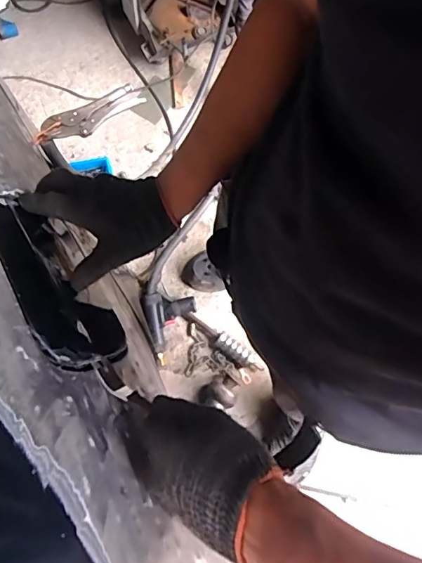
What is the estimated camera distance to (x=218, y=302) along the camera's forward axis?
141.1 cm

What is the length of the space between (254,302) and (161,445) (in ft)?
0.442

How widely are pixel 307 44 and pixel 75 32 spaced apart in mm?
1531

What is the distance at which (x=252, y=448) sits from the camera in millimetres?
395

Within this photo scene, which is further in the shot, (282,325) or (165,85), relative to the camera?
(165,85)

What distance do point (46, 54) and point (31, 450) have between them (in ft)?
5.291

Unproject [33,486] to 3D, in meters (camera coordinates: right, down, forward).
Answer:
(-0.121, 0.131, 0.332)

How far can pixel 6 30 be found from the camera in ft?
5.051

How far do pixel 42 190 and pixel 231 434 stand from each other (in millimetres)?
292

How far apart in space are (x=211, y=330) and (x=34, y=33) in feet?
4.198

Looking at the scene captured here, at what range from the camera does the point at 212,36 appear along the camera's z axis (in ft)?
4.844

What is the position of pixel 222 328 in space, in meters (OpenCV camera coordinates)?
(0.021, 0.116, 1.393)

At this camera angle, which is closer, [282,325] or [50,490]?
[50,490]

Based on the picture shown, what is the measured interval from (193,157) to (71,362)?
8.58 inches

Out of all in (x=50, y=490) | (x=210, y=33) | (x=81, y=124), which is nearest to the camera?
(x=50, y=490)

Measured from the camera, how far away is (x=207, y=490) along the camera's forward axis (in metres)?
0.379

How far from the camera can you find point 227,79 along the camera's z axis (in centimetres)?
42.0

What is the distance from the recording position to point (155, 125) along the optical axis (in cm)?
152.3

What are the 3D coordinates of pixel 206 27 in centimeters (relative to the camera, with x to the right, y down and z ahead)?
(-1.2, -89.7, 150.5)

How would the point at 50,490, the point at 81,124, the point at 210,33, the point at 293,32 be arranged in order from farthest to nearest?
the point at 210,33, the point at 81,124, the point at 293,32, the point at 50,490

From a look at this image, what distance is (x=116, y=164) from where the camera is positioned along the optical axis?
148.4 cm

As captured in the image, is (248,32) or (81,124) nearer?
(248,32)

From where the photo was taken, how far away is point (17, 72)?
1530 mm
